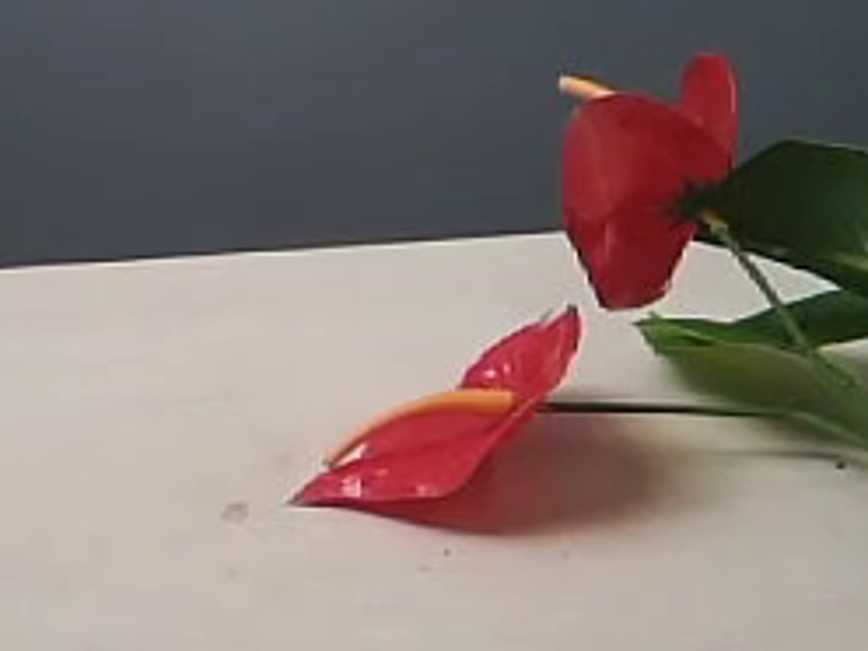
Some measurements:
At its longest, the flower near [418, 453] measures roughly 3 inches.
